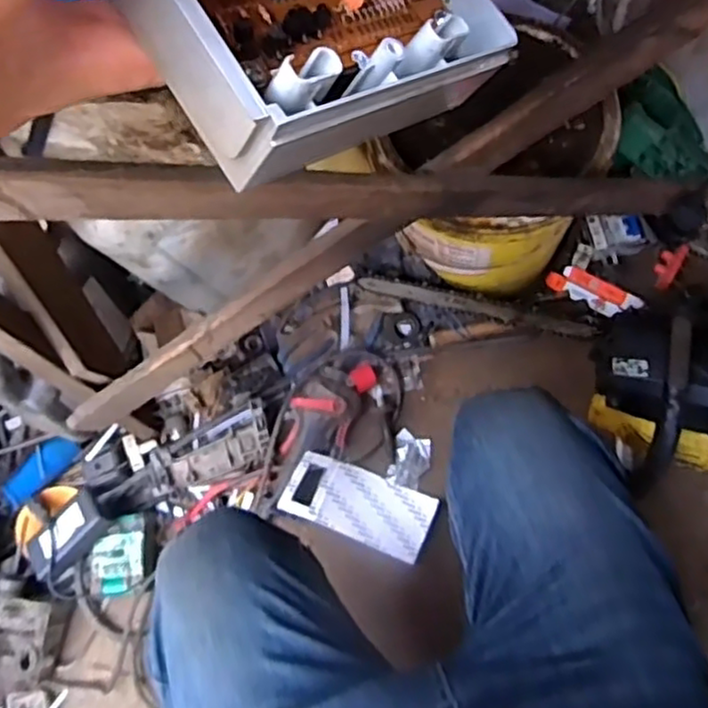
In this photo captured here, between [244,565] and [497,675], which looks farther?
[244,565]

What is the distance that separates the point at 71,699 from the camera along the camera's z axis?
0.949m

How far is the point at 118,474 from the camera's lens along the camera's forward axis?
963 millimetres

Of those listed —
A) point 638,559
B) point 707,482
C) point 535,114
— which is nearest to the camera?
point 535,114

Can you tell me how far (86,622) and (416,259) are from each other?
24.58 inches

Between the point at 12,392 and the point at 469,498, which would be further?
the point at 12,392

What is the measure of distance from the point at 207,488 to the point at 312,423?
0.536ft

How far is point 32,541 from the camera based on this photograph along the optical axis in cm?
94.2

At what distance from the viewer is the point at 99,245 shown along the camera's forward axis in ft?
2.370

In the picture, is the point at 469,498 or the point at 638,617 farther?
the point at 469,498

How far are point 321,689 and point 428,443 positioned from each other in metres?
0.406

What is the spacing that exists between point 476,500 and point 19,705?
2.193 feet

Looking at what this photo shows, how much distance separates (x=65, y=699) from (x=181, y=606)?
40.2cm

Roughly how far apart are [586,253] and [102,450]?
2.390 feet

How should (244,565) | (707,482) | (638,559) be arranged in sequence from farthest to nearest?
(707,482) → (244,565) → (638,559)

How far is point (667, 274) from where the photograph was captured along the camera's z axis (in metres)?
0.970

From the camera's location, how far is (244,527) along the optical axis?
69.3 centimetres

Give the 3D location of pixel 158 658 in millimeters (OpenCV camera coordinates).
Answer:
(-173, 265, 685)

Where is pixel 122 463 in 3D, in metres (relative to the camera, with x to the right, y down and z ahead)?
(-0.303, 0.136, 0.970)

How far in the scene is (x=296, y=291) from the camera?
0.687m

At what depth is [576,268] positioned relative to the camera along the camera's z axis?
1.000 m

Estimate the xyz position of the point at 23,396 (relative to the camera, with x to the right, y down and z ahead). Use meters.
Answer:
(-0.368, 0.041, 0.815)

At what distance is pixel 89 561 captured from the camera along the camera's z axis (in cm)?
97.0
